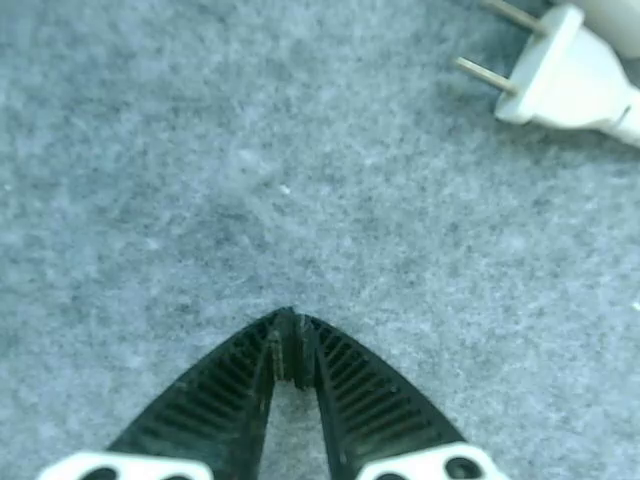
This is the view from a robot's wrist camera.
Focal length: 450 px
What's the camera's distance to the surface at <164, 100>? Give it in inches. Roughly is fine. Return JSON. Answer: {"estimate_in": 4}
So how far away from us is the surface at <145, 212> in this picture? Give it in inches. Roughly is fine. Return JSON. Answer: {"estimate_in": 4}
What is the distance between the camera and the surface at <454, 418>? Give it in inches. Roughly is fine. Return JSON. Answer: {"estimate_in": 5}
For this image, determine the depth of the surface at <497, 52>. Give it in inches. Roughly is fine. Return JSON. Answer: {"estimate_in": 4}
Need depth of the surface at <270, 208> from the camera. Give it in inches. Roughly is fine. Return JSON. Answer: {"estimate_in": 4}
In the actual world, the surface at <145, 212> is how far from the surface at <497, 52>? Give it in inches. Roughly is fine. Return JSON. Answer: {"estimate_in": 4}
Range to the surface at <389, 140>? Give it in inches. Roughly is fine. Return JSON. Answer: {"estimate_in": 4}
